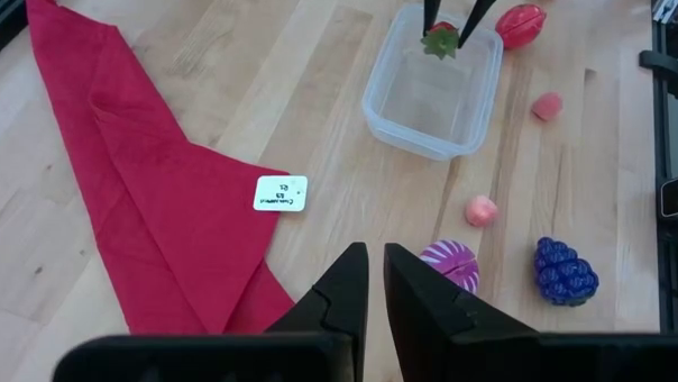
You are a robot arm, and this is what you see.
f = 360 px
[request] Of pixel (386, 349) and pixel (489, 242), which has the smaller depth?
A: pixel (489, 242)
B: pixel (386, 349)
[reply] B
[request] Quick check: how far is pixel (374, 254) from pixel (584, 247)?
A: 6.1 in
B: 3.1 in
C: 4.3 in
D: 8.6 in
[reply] D
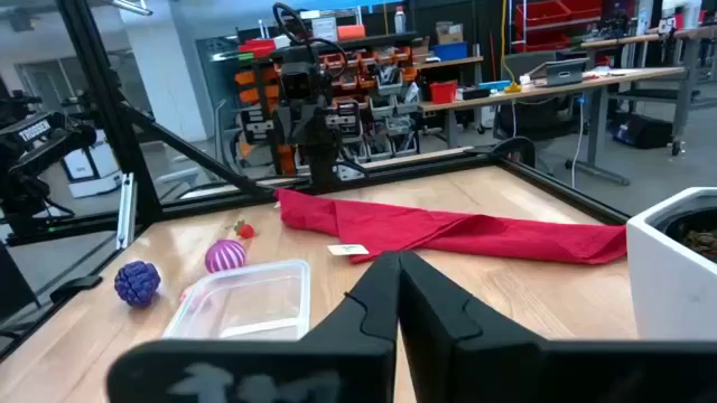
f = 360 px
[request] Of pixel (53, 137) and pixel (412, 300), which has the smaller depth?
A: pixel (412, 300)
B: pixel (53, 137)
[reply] A
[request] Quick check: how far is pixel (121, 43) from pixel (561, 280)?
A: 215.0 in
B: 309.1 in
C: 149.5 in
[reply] A
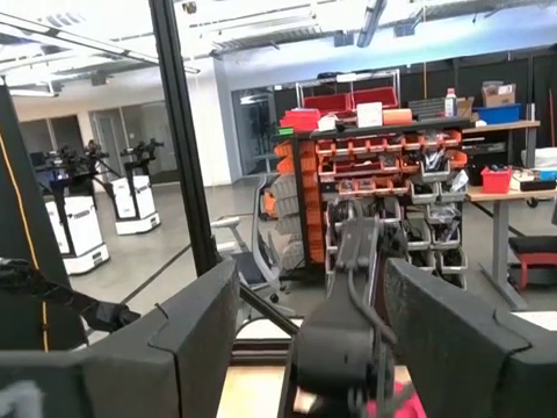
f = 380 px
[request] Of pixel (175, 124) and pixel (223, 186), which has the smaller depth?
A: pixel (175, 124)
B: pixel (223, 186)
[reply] A
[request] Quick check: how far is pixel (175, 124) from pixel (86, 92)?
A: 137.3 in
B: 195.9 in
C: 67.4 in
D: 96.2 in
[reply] B
